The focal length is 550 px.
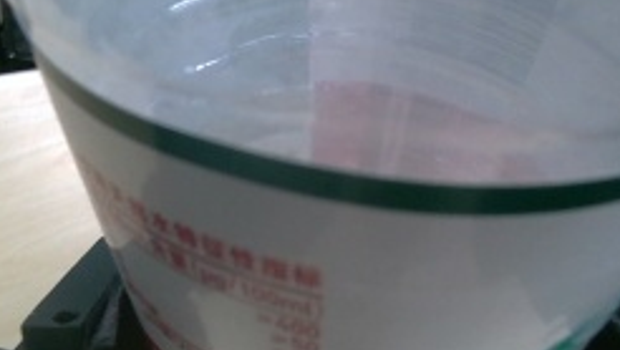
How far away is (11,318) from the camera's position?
220 millimetres

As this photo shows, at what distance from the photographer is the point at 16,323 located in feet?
0.717

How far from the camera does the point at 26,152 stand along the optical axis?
312 millimetres

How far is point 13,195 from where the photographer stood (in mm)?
281

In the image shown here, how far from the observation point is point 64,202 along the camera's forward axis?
284 millimetres

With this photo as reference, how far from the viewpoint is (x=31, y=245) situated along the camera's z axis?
0.255m
